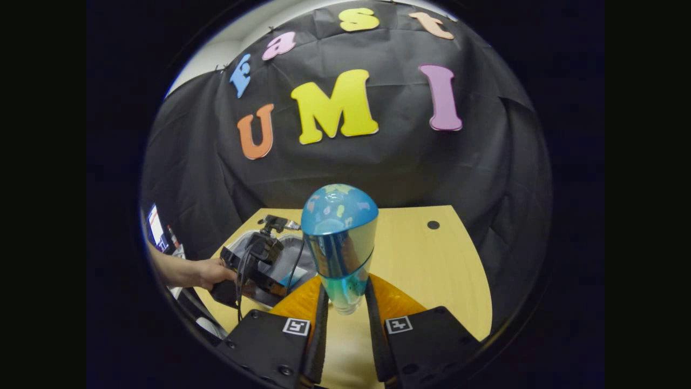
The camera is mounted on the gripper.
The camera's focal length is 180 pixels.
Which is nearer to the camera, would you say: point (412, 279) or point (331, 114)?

Point (412, 279).

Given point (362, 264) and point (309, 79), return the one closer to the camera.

Point (362, 264).

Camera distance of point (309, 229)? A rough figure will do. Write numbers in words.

Three inches.

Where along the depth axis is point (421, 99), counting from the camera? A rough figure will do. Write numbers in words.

Twenty inches.

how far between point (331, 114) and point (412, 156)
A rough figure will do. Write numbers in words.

Sixteen inches.

